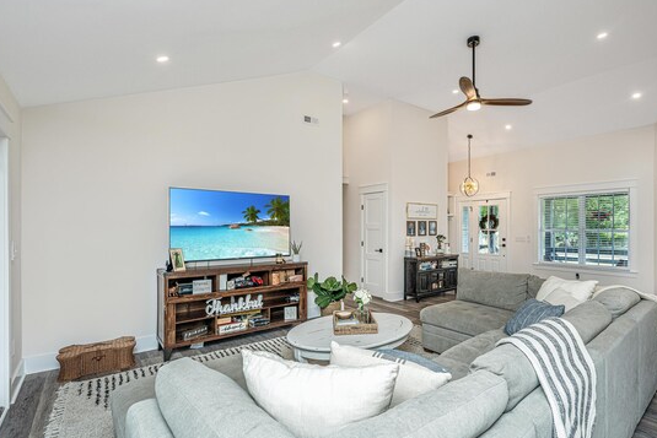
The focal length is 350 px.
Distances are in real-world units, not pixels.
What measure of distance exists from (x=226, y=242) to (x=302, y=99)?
223 centimetres

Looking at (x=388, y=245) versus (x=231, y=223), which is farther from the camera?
(x=388, y=245)

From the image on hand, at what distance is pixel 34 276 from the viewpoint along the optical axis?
3061mm

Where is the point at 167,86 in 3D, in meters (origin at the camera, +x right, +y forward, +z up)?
(-1.54, 3.34, 1.26)

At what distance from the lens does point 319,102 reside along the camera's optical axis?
498cm

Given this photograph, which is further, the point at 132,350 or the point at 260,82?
the point at 260,82

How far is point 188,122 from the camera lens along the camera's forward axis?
3.84 metres

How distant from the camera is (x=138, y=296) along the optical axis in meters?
3.52

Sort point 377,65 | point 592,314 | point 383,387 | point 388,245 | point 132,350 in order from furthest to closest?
point 388,245 → point 377,65 → point 132,350 → point 592,314 → point 383,387

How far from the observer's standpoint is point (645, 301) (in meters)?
2.60

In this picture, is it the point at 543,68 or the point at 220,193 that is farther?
the point at 543,68

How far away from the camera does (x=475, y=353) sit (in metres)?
2.25

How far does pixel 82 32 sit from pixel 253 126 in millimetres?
2428

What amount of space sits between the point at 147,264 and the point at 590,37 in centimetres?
560

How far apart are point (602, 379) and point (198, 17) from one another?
287cm

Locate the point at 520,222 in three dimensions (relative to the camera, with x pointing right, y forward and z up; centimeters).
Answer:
(407, 760, -9)

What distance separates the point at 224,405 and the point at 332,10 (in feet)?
9.01

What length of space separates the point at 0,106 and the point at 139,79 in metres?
0.97

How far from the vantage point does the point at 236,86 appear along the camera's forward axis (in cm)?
419

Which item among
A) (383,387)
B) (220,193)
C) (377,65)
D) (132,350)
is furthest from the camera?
(377,65)

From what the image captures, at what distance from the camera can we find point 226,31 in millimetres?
2462

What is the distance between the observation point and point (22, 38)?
1.85 m

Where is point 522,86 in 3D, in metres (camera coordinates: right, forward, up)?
(3.05, 5.69, 2.09)
